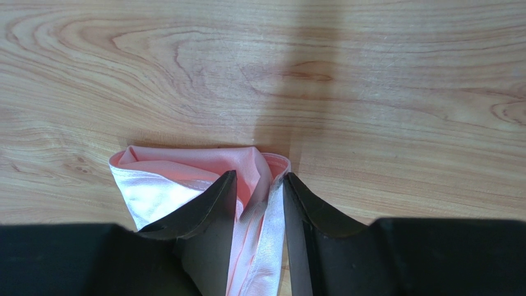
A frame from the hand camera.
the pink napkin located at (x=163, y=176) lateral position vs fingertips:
6.4 centimeters to the left
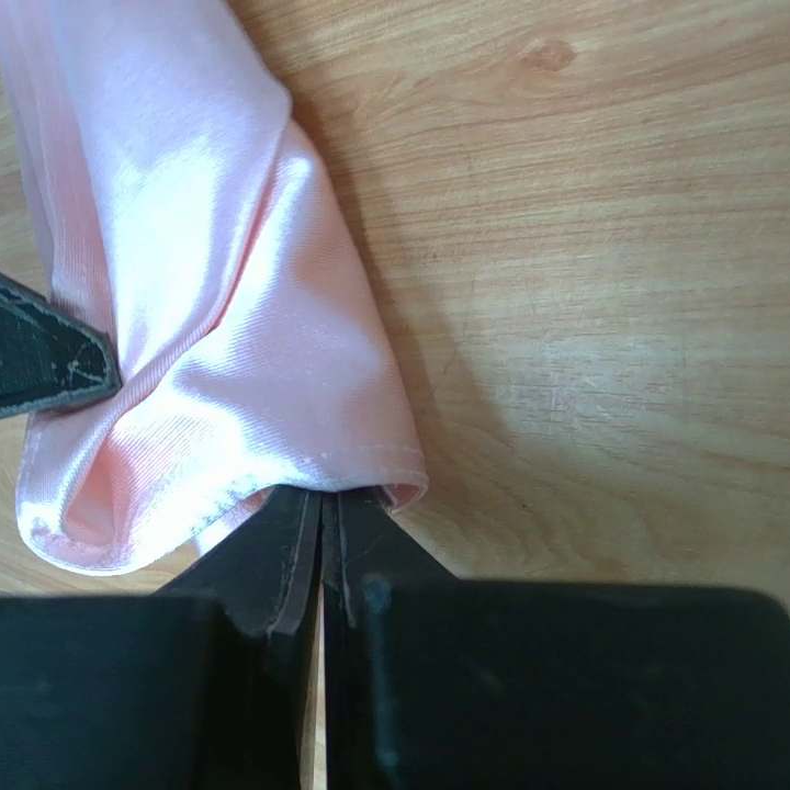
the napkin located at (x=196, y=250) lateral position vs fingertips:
2.5 centimeters to the left
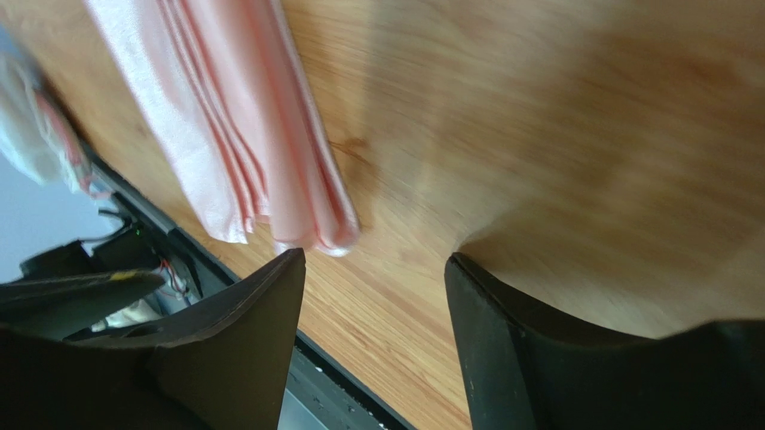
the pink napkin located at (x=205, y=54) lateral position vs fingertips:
8.2 centimeters to the left
